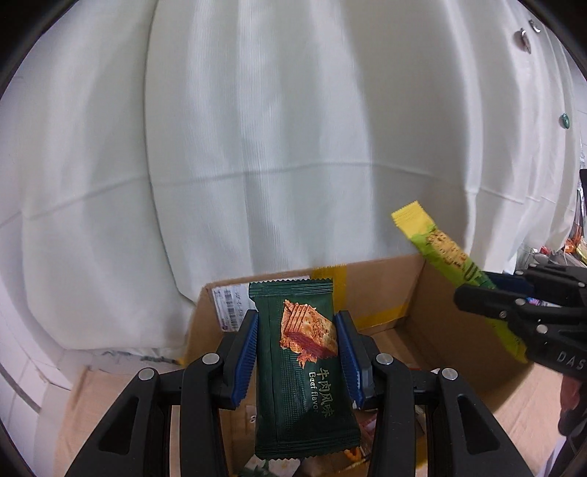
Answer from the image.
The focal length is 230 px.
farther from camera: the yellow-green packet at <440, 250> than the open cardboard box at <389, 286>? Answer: no
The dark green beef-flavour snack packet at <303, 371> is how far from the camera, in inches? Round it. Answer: Looks like 4 inches.
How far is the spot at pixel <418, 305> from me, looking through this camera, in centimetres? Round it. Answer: I'd estimate 34 centimetres.
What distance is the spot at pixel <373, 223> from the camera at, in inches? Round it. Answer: Depth: 12 inches.
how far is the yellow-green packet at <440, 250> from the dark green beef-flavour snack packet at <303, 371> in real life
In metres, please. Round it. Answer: Roughly 0.11 metres in a straight line.
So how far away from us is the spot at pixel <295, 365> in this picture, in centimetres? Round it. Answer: 10 centimetres or so.
